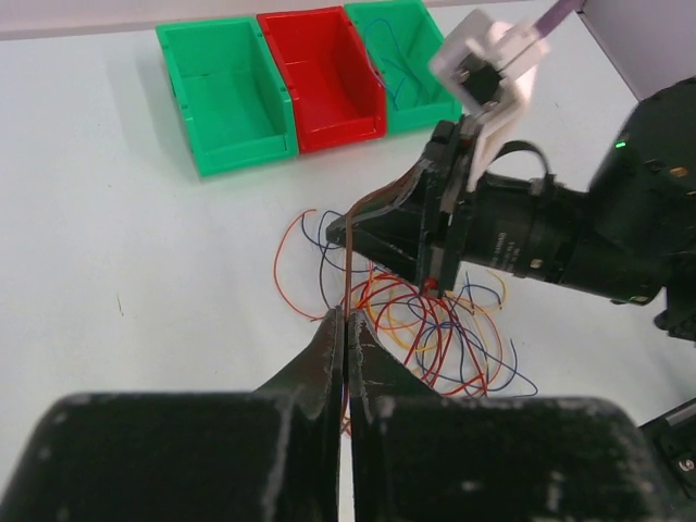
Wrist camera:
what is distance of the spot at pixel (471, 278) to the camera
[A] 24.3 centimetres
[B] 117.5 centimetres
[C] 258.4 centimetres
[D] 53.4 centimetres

D

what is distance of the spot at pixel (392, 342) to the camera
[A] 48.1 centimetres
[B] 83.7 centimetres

A

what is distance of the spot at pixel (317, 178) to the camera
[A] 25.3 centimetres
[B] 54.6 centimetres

B

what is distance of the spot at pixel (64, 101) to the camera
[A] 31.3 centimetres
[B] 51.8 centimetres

B

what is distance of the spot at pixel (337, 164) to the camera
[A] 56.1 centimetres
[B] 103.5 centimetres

A

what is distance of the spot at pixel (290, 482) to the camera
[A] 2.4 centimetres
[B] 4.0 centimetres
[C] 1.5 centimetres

B

